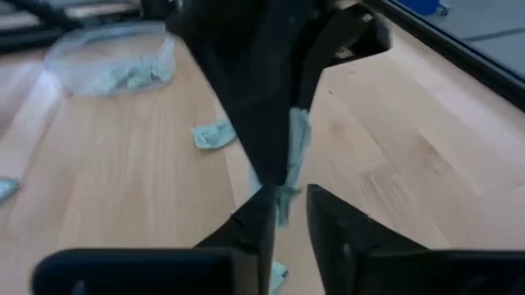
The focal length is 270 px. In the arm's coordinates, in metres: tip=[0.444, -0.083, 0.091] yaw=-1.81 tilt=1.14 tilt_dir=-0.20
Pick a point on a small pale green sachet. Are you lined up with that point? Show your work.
Small pale green sachet: pixel (297, 147)
Going straight down, the gripper lands at: (291, 279)
Offset right in the image ≈ 0.005 m
Offset up in the image ≈ 0.019 m
Image right, in the arm's axes = (cos(yaw), sin(yaw)) = (cos(-1.81), sin(-1.81)) = (-0.237, -0.972)
Image up, in the arm's axes = (-sin(yaw), cos(yaw)) = (0.972, -0.237)
Move = offset right * image right + offset up * image up = 0.005 * (-0.237, -0.972) + 0.019 * (0.972, -0.237) = (0.017, -0.009) m
New position = tip + move = (0.444, -0.083) + (0.017, -0.009) = (0.461, -0.092) m
Distance to move = sqrt(0.017^2 + (-0.009)^2) = 0.019 m
Lined up (within 0.02 m)? 0.019 < 0.02, so yes
